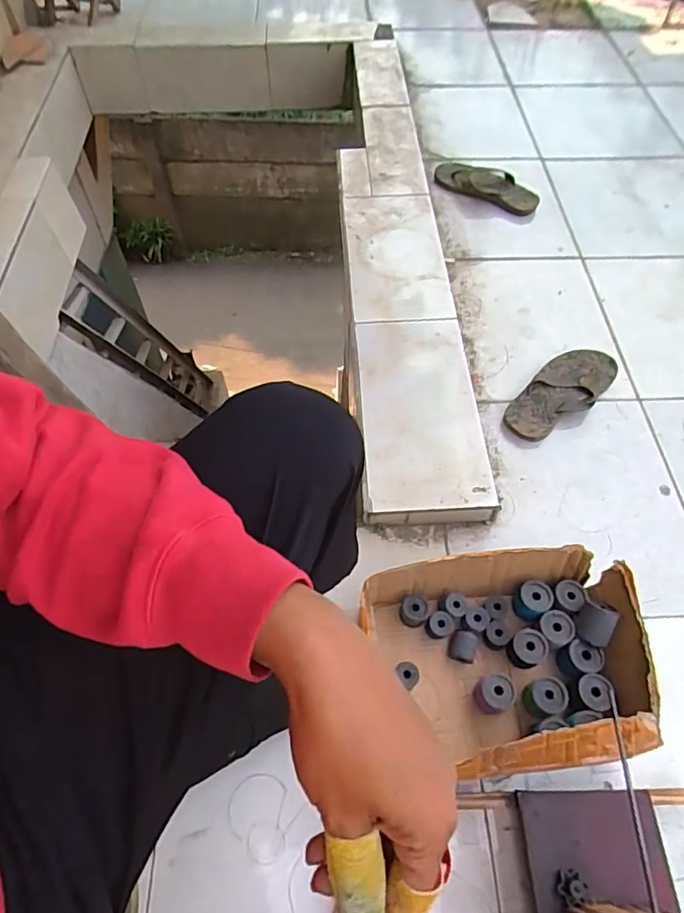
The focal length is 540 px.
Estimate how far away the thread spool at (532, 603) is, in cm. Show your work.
Edges: (511, 600), (554, 600)
Actual size ≈ 6.1 cm
Apparent size = 554 - 511 = 43 px
Distance from the camera = focal length · actual size / apparent size = 540 · 6.1 / 43 = 76.6 cm
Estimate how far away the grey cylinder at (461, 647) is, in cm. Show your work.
Edges: (463, 629), (463, 663)
Actual size ≈ 4.7 cm
Apparent size = 663 - 629 = 34 px
Distance from the camera = focal length · actual size / apparent size = 540 · 4.7 / 34 = 74.6 cm
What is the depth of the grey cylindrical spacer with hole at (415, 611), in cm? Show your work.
Edges: (413, 594), (413, 628)
Actual size ≈ 4.7 cm
Apparent size = 628 - 594 = 34 px
Distance from the camera = focal length · actual size / apparent size = 540 · 4.7 / 34 = 74.6 cm
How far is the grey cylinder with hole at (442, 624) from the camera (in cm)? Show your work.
Edges: (425, 625), (455, 625)
Actual size ≈ 4.3 cm
Apparent size = 455 - 425 = 30 px
Distance from the camera = focal length · actual size / apparent size = 540 · 4.3 / 30 = 77.4 cm
